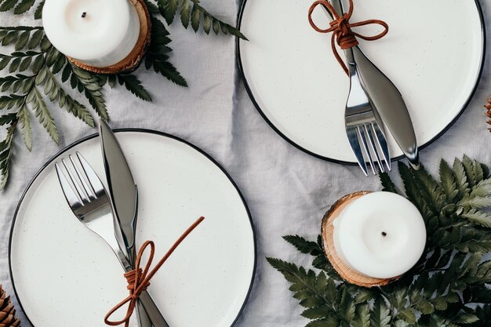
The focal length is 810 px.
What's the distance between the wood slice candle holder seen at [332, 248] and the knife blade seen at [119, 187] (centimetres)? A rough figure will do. approx. 18cm
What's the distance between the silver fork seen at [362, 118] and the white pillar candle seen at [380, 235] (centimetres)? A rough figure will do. approx. 10cm
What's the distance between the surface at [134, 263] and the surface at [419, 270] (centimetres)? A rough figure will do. approx. 23cm
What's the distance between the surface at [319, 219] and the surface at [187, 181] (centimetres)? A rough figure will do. approx. 12cm
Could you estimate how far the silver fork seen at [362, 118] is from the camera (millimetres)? approx. 655mm
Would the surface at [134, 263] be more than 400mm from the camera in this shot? yep
